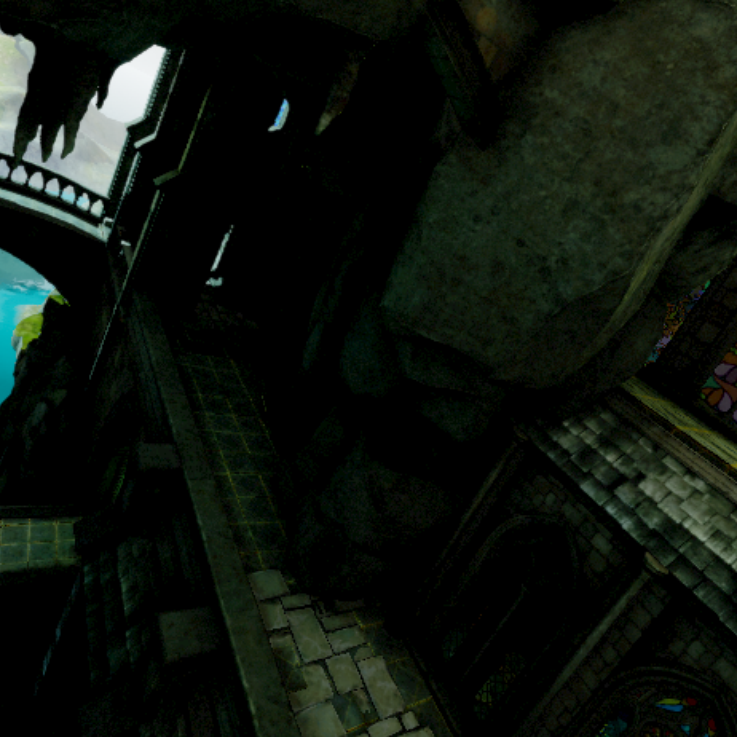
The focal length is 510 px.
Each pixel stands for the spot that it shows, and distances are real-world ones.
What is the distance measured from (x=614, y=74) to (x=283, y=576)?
39.2 ft

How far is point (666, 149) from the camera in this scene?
658 cm

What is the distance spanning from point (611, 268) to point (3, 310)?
4492 centimetres

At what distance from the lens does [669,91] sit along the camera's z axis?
6435mm

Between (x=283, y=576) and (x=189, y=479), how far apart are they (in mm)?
3174

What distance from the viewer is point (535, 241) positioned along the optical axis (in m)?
7.73

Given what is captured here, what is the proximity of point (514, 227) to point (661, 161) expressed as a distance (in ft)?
7.19

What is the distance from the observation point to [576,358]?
8.86m

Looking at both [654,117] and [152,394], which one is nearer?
[654,117]

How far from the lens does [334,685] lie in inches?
427

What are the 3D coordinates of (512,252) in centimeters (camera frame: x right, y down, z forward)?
(235, -190, 800)

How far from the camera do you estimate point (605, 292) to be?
752 centimetres

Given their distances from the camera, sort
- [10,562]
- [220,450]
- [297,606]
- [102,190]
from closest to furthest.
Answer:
1. [297,606]
2. [220,450]
3. [10,562]
4. [102,190]

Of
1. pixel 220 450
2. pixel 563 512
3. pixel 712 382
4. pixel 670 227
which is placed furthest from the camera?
pixel 712 382

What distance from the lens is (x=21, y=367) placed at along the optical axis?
3079 cm

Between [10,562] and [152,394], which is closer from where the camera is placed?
[152,394]

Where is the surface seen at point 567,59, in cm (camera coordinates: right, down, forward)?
(287, -446, 679)

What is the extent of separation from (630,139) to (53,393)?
22.4 m

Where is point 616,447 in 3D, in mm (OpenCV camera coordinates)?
(4796, 1471, 9802)

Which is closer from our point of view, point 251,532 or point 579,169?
point 579,169

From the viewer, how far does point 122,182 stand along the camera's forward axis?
87.2ft

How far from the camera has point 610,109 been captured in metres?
6.71

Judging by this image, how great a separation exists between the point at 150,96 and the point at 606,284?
26.0m
